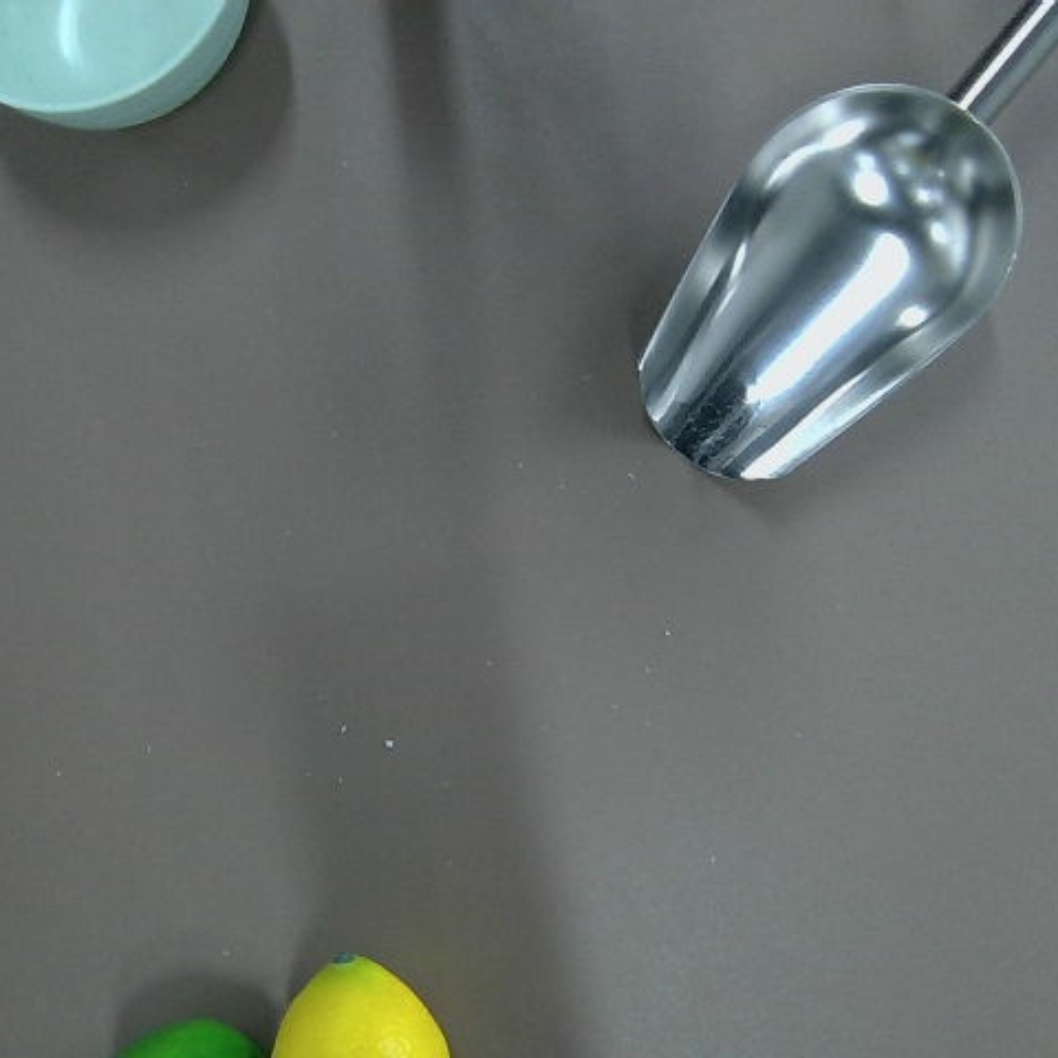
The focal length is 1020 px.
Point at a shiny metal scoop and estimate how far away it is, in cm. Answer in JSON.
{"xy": [834, 274], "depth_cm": 37.1}
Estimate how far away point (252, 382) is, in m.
0.424
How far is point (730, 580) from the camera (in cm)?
39.3
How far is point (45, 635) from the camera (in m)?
0.429
